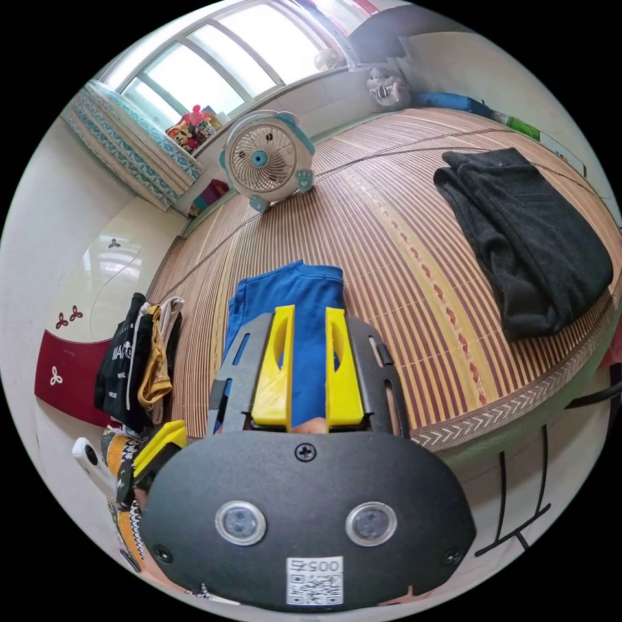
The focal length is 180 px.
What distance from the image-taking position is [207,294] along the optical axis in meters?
0.48

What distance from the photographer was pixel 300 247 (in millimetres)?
361

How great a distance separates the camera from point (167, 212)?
111.2 centimetres

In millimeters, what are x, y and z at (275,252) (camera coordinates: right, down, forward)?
(-87, -141, 395)

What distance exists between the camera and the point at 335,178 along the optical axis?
437 millimetres

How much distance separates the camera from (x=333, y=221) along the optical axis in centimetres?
34.7

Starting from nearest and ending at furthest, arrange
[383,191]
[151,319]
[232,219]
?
[383,191], [151,319], [232,219]

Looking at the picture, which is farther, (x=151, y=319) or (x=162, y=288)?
(x=162, y=288)

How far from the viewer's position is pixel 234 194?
1.01 metres

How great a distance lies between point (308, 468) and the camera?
0.04m

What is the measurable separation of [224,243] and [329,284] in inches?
21.57

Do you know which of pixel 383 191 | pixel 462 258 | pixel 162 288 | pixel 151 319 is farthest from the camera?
pixel 162 288

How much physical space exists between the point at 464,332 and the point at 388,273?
5.01 inches

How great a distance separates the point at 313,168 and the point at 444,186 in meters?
0.53

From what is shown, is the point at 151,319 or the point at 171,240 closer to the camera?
the point at 151,319

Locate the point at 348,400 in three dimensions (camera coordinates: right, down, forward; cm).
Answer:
(1.4, 3.4, 6.6)

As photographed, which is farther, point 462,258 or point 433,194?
point 433,194

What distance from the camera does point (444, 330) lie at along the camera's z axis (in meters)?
0.18

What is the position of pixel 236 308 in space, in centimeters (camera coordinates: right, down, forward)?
(-15.1, -1.2, 33.9)

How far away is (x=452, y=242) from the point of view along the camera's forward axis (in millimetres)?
203

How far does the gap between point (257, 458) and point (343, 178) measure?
1.868ft

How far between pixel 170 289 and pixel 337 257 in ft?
3.08
